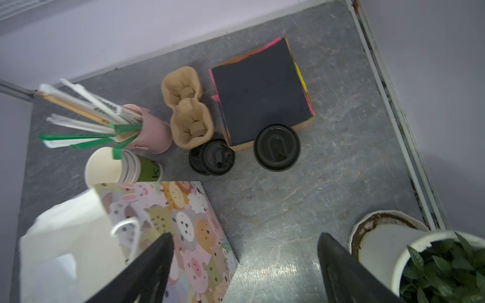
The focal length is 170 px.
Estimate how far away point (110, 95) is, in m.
0.564
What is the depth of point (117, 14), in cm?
44.8
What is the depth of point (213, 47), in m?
0.531
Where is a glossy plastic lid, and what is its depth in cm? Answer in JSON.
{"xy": [276, 143], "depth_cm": 32.2}
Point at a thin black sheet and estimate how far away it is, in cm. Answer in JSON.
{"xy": [258, 84], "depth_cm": 41.9}
